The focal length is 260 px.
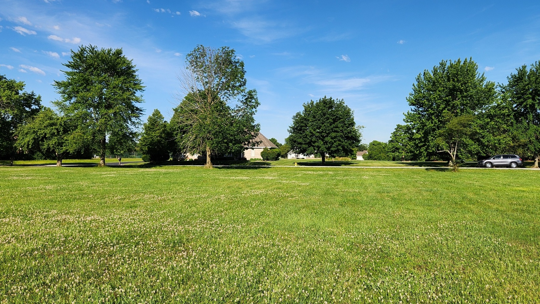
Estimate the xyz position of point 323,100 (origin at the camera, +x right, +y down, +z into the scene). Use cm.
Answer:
(985, -952, 4663)

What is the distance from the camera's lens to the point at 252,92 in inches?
1379

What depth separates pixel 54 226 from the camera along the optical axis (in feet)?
24.0

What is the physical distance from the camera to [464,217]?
27.1ft

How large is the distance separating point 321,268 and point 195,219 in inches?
188

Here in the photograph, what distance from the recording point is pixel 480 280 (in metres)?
4.12

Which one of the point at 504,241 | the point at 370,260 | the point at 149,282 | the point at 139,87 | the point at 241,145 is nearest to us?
the point at 149,282

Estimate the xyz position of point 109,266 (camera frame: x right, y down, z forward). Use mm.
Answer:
(-2948, 2114, 4815)

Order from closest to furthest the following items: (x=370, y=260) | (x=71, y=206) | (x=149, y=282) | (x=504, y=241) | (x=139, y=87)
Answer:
(x=149, y=282) < (x=370, y=260) < (x=504, y=241) < (x=71, y=206) < (x=139, y=87)

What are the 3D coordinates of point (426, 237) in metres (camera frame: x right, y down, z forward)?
(3.89, 2.13, 6.23)

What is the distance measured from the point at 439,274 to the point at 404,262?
2.02ft

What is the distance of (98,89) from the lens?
121 ft

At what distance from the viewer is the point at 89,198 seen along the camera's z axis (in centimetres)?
1183

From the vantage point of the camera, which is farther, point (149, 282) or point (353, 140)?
point (353, 140)

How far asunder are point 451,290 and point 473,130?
34535 millimetres

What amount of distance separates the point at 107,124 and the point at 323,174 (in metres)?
31.0

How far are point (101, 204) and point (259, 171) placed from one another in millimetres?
20104

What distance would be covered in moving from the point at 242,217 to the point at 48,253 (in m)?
4.73

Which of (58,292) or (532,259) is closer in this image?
(58,292)

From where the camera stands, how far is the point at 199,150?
33674 millimetres

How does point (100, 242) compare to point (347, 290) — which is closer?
point (347, 290)

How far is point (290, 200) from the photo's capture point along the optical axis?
442 inches

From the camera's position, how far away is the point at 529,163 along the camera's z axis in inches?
1787
